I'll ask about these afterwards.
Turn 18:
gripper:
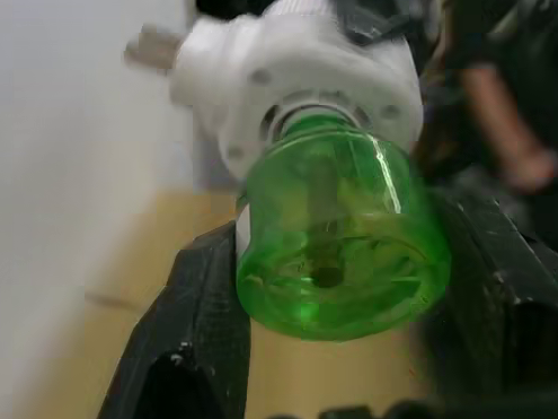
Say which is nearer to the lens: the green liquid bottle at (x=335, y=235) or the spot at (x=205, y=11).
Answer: the green liquid bottle at (x=335, y=235)
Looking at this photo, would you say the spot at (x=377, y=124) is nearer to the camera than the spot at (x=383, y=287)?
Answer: no
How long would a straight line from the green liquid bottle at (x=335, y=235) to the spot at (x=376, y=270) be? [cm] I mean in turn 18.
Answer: approximately 1.3 cm
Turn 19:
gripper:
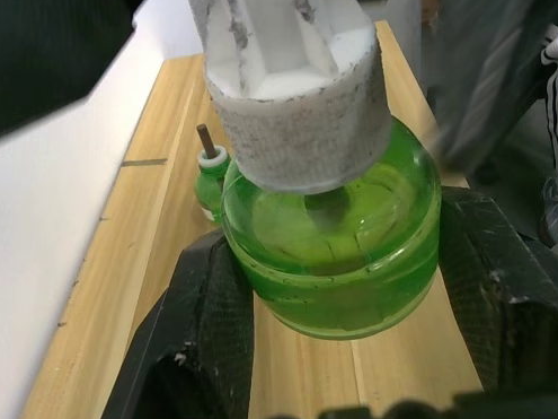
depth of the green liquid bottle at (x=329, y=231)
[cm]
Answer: approximately 7.3 cm
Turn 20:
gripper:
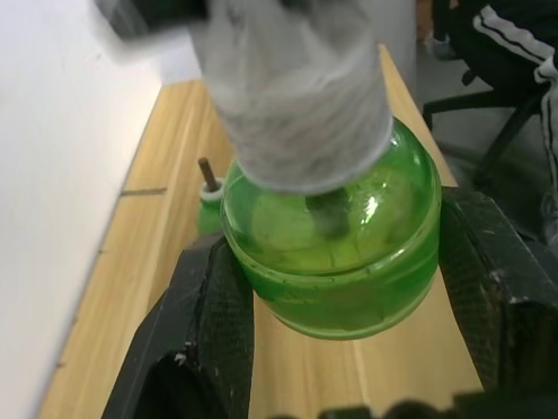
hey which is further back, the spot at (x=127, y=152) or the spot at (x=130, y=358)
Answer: the spot at (x=127, y=152)
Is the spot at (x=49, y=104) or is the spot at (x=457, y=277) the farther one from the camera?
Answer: the spot at (x=49, y=104)
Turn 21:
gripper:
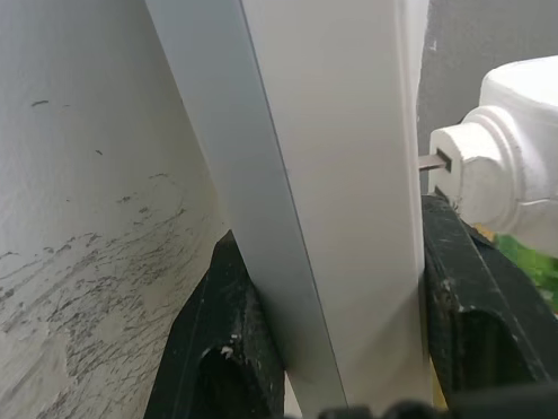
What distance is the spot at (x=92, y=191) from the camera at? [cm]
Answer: approximately 9.6 cm
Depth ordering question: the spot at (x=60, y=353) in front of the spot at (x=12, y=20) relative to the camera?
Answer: no
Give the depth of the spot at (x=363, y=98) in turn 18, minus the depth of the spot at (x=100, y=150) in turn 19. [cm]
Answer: -31.3 cm
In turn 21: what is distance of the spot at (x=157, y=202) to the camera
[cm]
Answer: approximately 10.9 cm
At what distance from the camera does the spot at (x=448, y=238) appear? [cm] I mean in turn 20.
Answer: approximately 8.1 cm
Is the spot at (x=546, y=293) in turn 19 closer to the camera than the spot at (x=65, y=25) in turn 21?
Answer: yes
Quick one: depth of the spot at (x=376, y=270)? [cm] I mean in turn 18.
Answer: approximately 8.4 cm
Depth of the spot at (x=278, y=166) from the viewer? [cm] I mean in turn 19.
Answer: approximately 6.5 cm
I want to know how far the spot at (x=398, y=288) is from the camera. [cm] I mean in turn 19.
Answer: approximately 8.0 cm
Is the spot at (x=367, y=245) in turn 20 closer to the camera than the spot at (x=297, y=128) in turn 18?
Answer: yes
